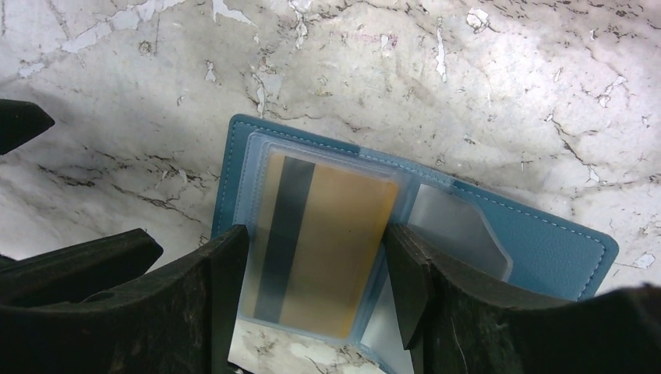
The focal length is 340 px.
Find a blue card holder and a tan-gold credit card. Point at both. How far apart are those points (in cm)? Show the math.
Blue card holder: pixel (549, 255), depth ≈ 14.8 cm
Tan-gold credit card: pixel (326, 204), depth ≈ 14.8 cm
Difference across the image ≈ 10.1 cm
Depth difference = 14.8 - 14.8 = 0.0 cm
Distance = sqrt(difference across the image^2 + depth difference^2) = sqrt(10.1^2 + 0.0^2) = 10.1 cm
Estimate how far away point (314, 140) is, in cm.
14.8
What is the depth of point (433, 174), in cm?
14.6
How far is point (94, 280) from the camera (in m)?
0.097
